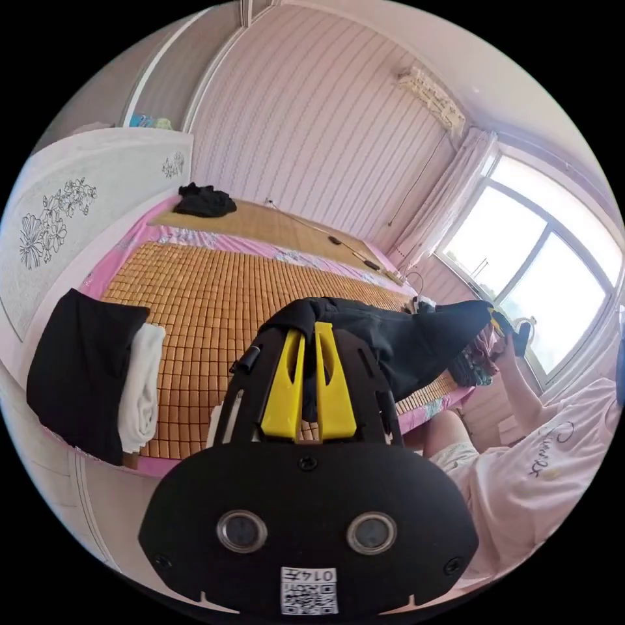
In terms of distance from the camera, by what margin does pixel (330, 174) exceed the bed at (215, 306), in cm? Just the number. 97.9
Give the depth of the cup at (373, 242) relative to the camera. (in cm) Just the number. not visible
Is it pixel (210, 209) or pixel (204, 234) that's closer to the camera? pixel (204, 234)
